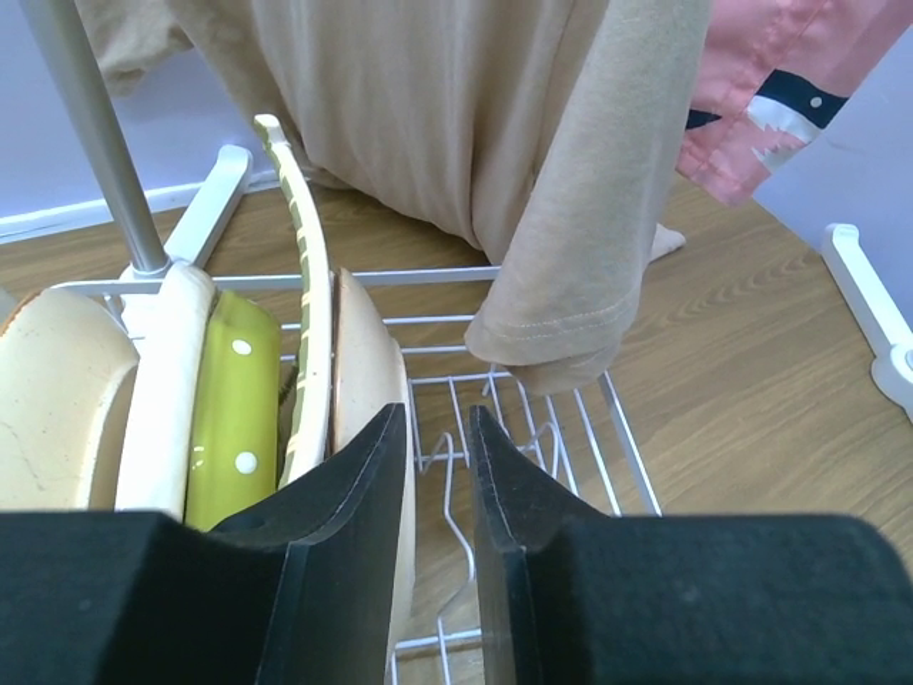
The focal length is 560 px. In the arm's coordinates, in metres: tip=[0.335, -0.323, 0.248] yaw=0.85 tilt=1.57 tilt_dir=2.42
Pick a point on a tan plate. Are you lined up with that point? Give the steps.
Tan plate: at (67, 357)
Spot straight below the gripper: (399, 632)
Gap right in the image ≈ -0.127 m
Gap up in the image ≈ 0.042 m
Image right, in the arm's axes = (cos(yaw), sin(yaw)) = (cos(0.85), sin(0.85)) = (0.660, 0.751)
Image up, in the arm's axes = (-sin(yaw), cos(yaw)) = (-0.751, 0.660)
Move = gap right × image right + gap up × image up = -0.127 × (0.660, 0.751) + 0.042 × (-0.751, 0.660) = (-0.115, -0.068) m
New position = tip + move = (0.335, -0.323) + (-0.115, -0.068) = (0.220, -0.391) m
Length of the move = √((-0.115)² + (-0.068)²) = 0.134 m
Lined up (within 0.02 m)? 0.134 ≥ 0.02, so no
